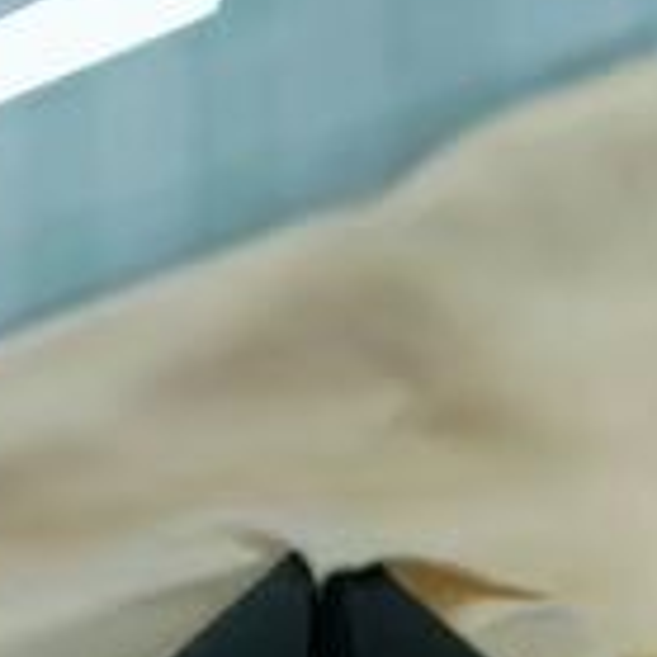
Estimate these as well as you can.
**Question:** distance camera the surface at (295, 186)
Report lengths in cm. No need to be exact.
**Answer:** Its depth is about 36 cm.

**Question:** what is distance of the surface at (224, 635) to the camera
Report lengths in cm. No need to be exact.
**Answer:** Maybe 15 cm.

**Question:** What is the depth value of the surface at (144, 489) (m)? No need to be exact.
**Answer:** That's 0.37 m.

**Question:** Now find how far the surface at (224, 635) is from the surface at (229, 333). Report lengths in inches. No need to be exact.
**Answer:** Just about 9 in.

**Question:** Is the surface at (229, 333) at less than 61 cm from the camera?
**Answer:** yes

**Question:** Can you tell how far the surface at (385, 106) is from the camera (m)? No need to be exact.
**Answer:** Looks like 0.35 m.

